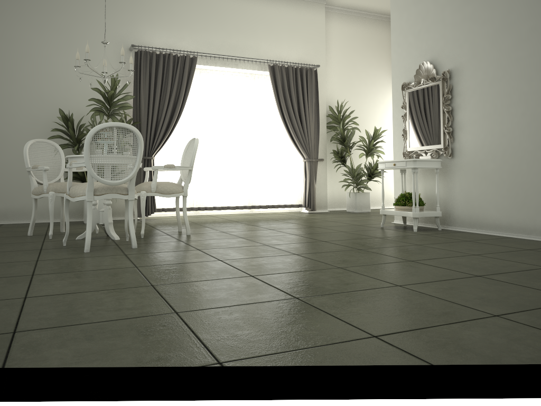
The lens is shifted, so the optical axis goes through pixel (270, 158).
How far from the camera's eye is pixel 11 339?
66.5 inches

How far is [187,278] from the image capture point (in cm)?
273

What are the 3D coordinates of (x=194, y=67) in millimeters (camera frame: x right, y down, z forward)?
(-1211, -1451, 7448)

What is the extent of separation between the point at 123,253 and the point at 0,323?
6.01ft

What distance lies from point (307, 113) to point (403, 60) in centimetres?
241

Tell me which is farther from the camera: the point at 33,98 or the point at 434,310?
the point at 33,98

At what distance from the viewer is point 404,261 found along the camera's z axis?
3237mm

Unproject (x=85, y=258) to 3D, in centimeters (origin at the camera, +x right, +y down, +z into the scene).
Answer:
(-138, 74, 349)

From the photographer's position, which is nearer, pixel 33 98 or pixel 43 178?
pixel 43 178

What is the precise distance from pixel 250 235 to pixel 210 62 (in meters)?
3.83

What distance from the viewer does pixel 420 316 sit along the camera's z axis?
1929 mm

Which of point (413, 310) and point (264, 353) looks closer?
point (264, 353)

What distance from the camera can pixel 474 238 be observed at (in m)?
4.50

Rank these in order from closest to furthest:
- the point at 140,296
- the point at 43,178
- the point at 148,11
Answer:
the point at 140,296 < the point at 43,178 < the point at 148,11

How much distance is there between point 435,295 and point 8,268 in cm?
267

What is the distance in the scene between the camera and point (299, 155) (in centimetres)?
830

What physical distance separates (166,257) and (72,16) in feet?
16.5

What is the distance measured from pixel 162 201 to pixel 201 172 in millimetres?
775

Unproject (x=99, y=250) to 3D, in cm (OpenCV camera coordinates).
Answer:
(-143, 76, 389)

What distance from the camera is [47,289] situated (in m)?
2.46

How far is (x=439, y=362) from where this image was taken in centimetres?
145

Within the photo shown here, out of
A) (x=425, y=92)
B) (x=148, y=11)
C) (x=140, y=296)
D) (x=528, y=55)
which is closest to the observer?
(x=140, y=296)

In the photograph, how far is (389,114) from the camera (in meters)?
9.66
